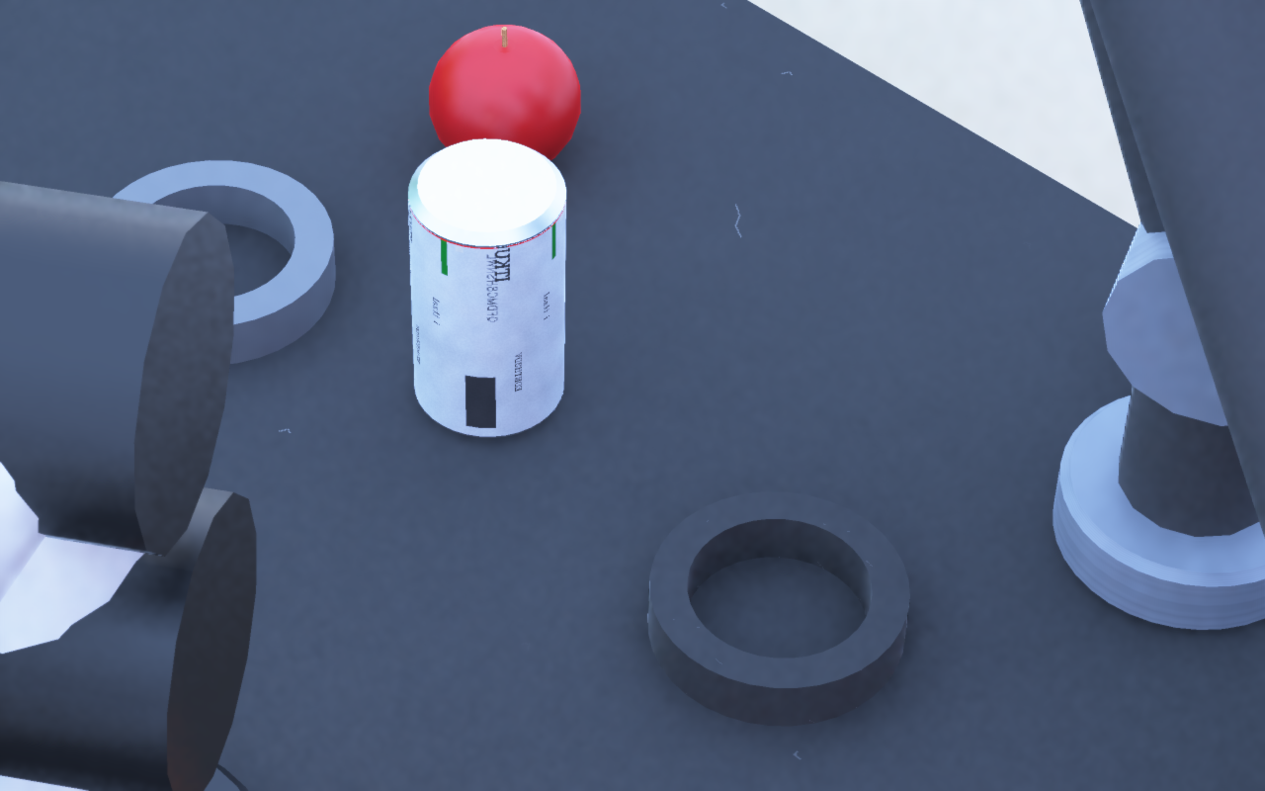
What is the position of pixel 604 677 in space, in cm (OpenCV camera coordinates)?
(-1.2, 11.5, 137.6)

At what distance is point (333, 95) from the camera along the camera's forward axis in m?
1.627

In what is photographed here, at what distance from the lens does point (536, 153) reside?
1.417 metres

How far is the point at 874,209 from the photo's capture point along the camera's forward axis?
1579mm

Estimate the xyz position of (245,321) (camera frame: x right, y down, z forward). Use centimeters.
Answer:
(-17.0, -3.2, 148.2)

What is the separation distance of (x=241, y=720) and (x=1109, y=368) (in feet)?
1.398

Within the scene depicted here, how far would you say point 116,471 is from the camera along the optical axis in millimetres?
1011

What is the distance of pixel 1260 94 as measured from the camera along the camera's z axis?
3.873ft

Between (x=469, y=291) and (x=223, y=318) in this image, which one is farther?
(x=469, y=291)

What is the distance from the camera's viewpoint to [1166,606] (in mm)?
1389

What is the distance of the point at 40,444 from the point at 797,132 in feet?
2.203

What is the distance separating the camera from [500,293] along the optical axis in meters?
1.402

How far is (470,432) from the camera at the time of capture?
57.56 inches

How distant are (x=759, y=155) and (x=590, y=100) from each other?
8.9 centimetres

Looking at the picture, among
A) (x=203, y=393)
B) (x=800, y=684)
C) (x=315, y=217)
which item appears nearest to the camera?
(x=203, y=393)

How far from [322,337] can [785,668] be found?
11.43 inches
